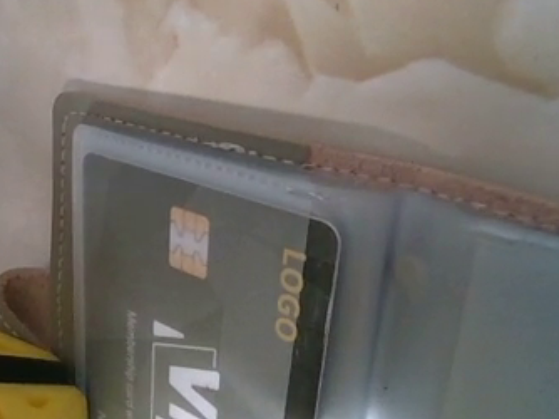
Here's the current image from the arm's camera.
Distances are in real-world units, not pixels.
The spot at (536, 118) lies at a distance from the spot at (288, 376) of about 0.052 m.
From the spot at (342, 148) to the spot at (111, 123) it is 0.046 m.
The spot at (410, 263) has a depth from the camera of 0.096 m.
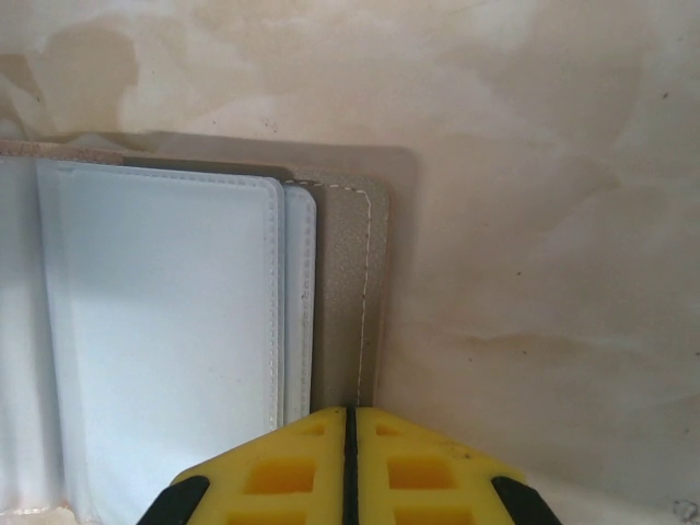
The spot at (31, 83) lies at a distance from the spot at (305, 91) of about 0.070 m.
From the spot at (119, 502) to the spot at (112, 267) it is 0.064 m.
The spot at (70, 269) has a depth from the camera of 0.100 m.
